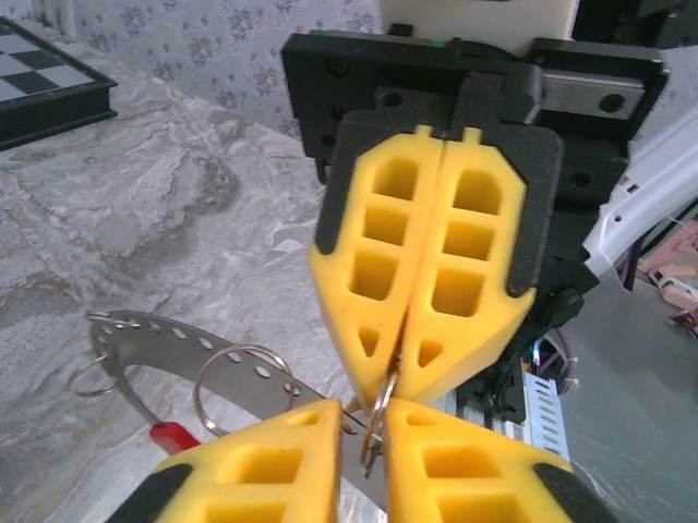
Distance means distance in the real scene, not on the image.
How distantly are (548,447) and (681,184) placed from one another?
259 millimetres

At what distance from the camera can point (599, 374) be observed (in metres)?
0.501

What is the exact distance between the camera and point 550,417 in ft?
1.410

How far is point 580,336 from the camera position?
541mm

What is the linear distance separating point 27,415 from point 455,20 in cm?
33.1

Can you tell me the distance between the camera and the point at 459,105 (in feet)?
0.339

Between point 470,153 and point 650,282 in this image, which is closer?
point 470,153

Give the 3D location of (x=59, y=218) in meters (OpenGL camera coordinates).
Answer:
(-0.273, 0.041, -0.392)

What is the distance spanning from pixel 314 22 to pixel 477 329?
652 millimetres

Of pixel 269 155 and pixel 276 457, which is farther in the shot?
pixel 269 155

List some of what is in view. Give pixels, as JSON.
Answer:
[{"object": "keyring", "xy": [382, 404]}, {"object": "perforated metal strip", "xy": [219, 368]}]

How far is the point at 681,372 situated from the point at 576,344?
168 millimetres

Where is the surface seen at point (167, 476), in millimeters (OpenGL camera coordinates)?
(-27, -31, -61)

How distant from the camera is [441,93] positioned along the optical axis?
0.114 m

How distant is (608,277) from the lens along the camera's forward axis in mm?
680

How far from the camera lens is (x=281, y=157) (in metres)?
0.598

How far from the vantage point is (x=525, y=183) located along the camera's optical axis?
0.097m

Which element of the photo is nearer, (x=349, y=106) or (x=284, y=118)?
(x=349, y=106)
